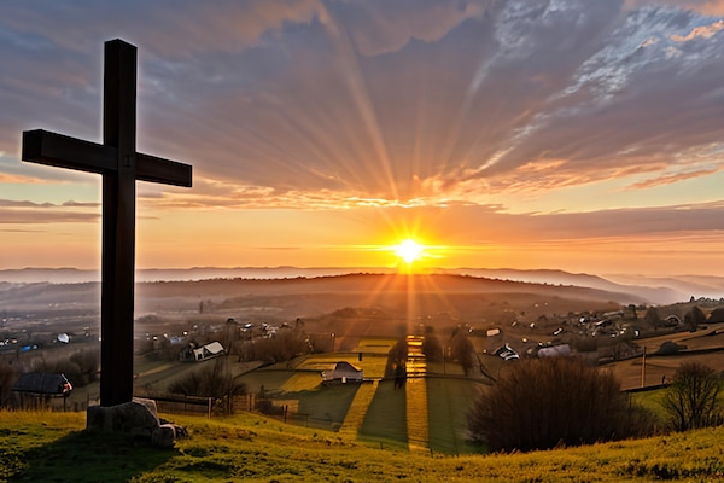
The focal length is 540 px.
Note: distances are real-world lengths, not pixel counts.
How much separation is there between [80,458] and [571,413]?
2799cm

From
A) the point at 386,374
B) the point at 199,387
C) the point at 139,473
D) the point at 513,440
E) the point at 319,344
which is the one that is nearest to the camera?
the point at 139,473

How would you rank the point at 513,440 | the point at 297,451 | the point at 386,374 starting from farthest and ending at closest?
the point at 386,374 → the point at 513,440 → the point at 297,451

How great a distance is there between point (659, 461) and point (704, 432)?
566 centimetres

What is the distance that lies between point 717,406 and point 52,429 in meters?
37.8

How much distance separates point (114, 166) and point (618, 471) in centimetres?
1089

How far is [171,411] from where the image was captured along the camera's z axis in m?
22.8

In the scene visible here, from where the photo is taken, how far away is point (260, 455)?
10509mm

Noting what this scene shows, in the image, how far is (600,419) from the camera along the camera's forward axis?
3030 centimetres

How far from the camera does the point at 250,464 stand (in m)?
9.78

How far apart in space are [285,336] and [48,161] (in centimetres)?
6610

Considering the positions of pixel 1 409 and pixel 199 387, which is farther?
pixel 199 387

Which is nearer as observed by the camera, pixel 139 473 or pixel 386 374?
pixel 139 473

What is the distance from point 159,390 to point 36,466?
3421 centimetres

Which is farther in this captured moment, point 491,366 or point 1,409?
point 491,366

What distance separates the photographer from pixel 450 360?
64.7m

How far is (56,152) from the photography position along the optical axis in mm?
9206

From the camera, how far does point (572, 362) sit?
34611mm

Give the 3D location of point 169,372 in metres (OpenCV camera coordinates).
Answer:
(-19.07, 13.00, 53.44)

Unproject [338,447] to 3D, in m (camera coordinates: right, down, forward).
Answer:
(-0.64, 5.60, 14.61)

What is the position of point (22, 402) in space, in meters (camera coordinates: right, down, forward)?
(-15.82, 7.51, 25.16)

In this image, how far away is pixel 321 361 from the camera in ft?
217

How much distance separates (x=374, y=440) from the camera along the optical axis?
111 ft
